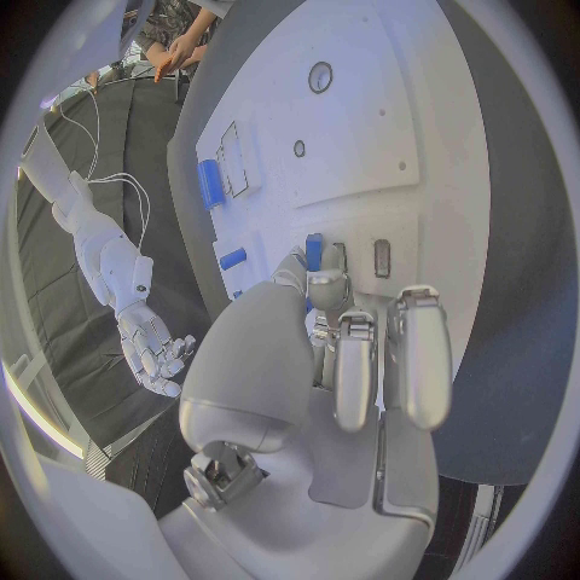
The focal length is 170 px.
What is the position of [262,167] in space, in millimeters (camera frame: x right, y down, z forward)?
(-34, -111, 161)

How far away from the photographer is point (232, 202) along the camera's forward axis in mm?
226

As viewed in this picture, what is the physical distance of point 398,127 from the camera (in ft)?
0.23

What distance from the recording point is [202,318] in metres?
1.13

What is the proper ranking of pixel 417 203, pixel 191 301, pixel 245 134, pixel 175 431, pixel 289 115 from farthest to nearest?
pixel 191 301 → pixel 175 431 → pixel 245 134 → pixel 289 115 → pixel 417 203

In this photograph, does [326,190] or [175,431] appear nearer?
[326,190]

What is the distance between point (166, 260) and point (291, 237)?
1.05 metres

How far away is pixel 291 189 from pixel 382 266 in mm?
97

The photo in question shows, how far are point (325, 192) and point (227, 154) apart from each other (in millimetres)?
138

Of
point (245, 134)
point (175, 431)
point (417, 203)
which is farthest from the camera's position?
point (175, 431)

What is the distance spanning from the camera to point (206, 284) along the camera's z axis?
0.52 m

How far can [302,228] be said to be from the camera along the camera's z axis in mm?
158

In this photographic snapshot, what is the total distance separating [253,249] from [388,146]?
180 mm

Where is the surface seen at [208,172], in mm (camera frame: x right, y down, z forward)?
(-128, -145, 204)

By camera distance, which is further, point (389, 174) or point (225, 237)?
point (225, 237)

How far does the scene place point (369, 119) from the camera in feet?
0.26

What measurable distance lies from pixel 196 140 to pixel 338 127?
1.047 feet

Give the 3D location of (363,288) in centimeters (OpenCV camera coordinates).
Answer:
(6.0, -0.2, 13.2)

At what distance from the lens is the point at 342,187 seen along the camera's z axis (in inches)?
4.36

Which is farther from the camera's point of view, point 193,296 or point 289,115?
point 193,296

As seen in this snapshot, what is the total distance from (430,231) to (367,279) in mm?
58

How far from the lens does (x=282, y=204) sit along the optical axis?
165mm

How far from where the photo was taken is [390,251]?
10.5 centimetres
